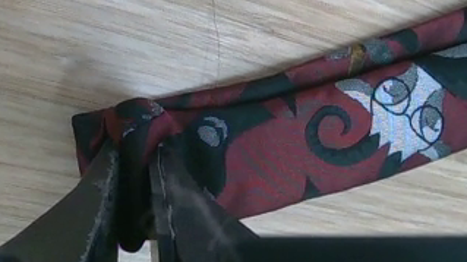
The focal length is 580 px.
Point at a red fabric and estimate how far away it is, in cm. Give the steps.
Position in the image: (376, 109)
Edge pixels: (345, 50), (384, 176)
Size in the image = √((384 − 345)² + (176 − 50)²) = 132 px
Real size ≈ 4.1 cm
Depth = focal length × real size / size in the image = 580 × 4.1 / 132 = 18.0 cm
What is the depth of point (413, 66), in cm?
17.5
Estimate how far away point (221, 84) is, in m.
0.164
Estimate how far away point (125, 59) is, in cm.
15.4
